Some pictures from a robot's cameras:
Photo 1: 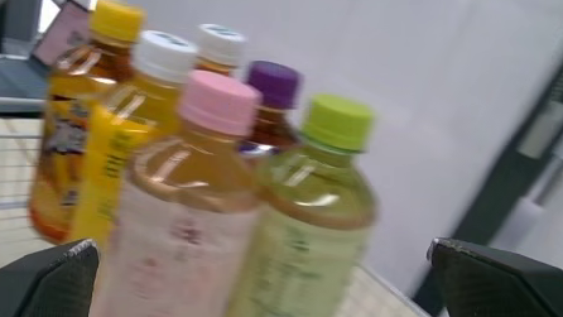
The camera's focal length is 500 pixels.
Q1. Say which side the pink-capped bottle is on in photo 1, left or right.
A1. left

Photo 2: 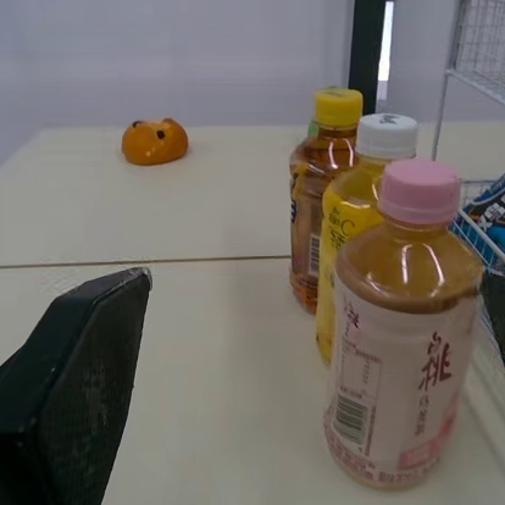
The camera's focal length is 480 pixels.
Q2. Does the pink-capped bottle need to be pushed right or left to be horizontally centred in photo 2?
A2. left

